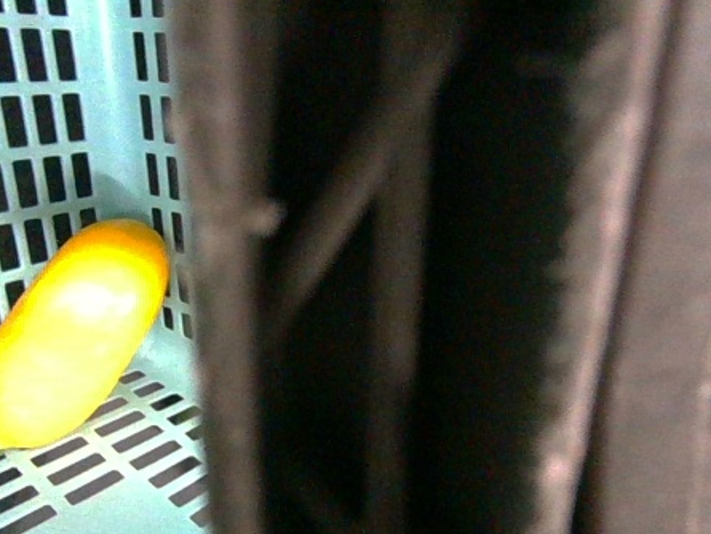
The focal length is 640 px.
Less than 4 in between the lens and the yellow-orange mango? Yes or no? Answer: no
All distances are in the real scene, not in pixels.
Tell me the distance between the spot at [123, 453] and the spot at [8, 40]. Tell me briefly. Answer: About 7.1 in.
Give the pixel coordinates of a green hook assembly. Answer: I can't tell, because I don't see any green hook assembly.
